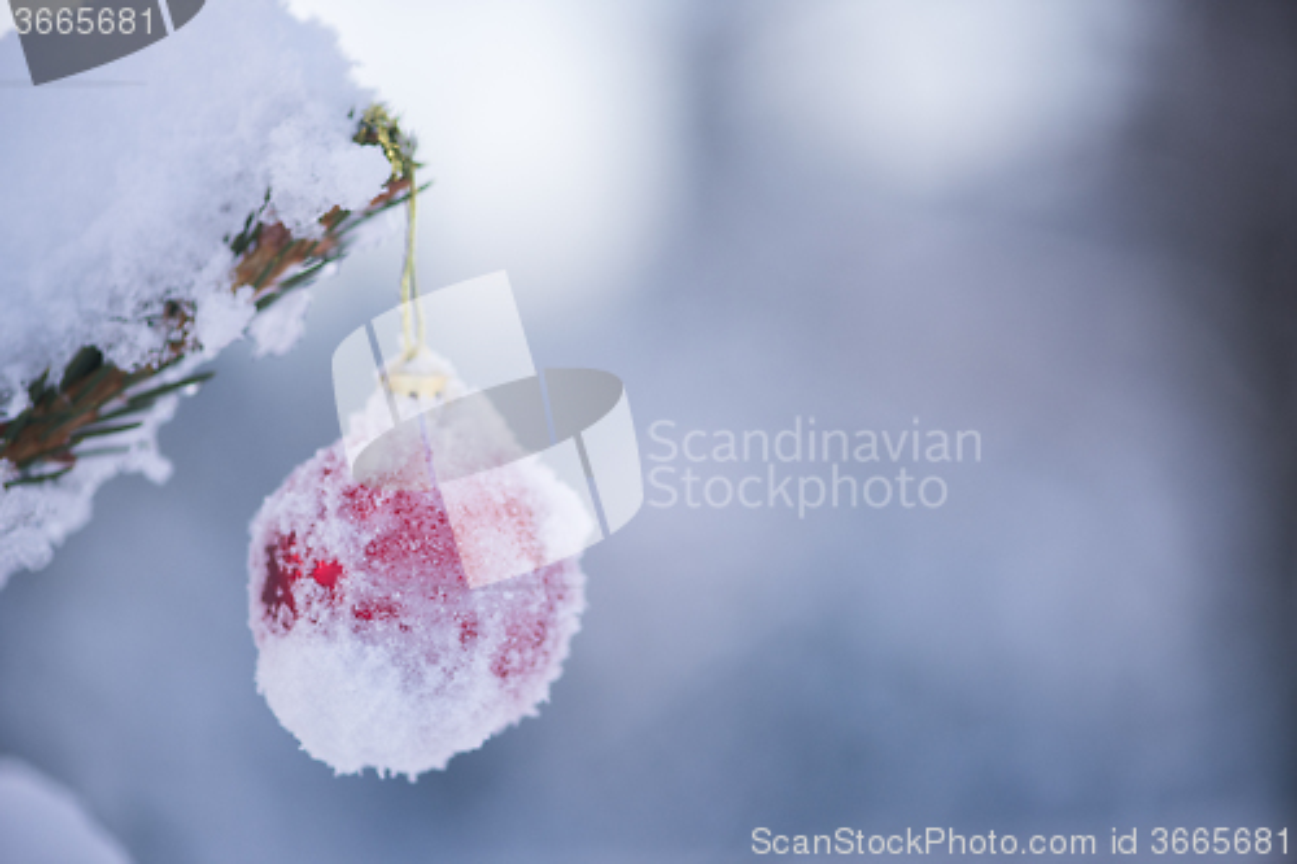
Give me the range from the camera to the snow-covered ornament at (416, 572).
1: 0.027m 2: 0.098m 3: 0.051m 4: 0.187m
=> 4: 0.187m
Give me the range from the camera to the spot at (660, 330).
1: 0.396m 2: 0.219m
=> 2: 0.219m
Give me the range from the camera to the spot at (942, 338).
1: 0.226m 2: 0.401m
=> 1: 0.226m
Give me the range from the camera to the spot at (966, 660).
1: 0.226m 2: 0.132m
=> 1: 0.226m
